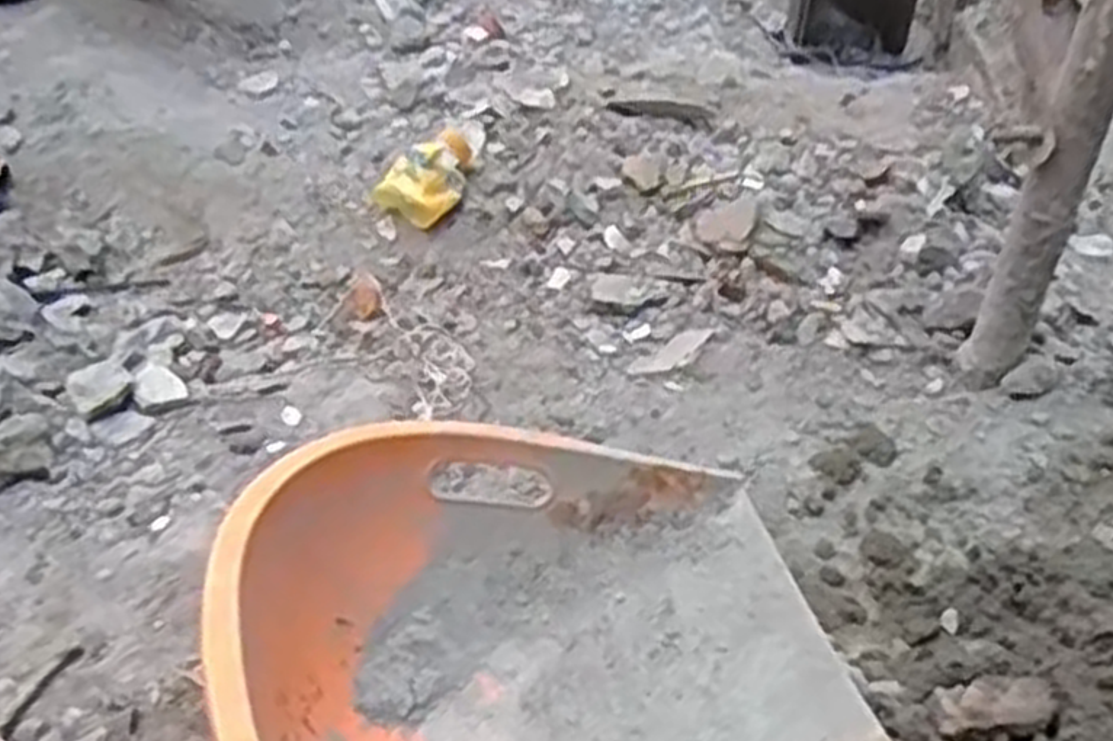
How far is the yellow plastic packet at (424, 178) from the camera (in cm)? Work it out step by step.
Opposite edges: (463, 128), (400, 215)
True size ~ 10.9 cm
Apparent size = sqrt((463 - 400)**2 + (215 - 128)**2) = 107 px
Focal length ~ 1160 px
Depth = focal length * true size / apparent size = 1160 * 10.9 / 107 = 118.2 cm
